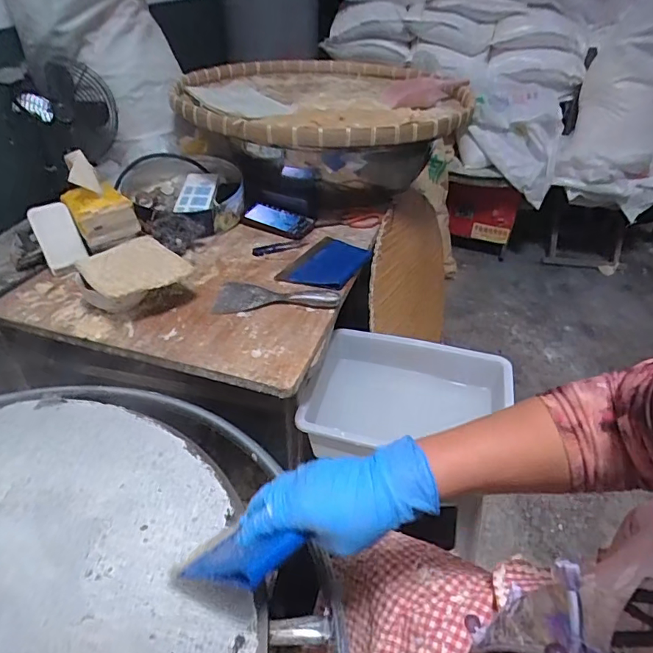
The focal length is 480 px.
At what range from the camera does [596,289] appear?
183.5cm

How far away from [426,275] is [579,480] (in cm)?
101.1

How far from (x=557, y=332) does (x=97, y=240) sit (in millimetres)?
1467

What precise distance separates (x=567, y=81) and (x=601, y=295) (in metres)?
0.776

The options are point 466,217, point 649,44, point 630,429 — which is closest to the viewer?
point 630,429

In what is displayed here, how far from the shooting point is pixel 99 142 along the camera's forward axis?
119.4 centimetres

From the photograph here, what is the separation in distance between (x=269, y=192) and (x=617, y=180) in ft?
4.262

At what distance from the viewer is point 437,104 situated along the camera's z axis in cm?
125.0

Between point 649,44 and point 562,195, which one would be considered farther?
point 562,195

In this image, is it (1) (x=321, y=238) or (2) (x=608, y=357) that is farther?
(2) (x=608, y=357)

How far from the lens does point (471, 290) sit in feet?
6.266

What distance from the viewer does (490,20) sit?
168.1 centimetres

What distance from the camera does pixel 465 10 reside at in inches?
76.32

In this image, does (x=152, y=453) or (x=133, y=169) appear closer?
(x=152, y=453)

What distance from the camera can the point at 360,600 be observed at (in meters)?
0.549

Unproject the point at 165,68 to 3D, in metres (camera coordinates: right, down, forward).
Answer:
(-0.430, -0.689, 1.279)

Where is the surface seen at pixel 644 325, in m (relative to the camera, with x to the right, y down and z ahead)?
(1.126, -0.004, 1.698)

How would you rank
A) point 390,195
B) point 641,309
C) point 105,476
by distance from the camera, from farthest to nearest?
point 641,309 → point 390,195 → point 105,476

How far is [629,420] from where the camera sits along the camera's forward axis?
0.347 meters

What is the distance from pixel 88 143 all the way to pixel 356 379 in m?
0.888

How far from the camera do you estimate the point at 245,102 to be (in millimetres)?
1278

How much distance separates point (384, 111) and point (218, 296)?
0.707m

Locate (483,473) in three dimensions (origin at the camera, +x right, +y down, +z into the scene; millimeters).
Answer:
(125, 117, 382)
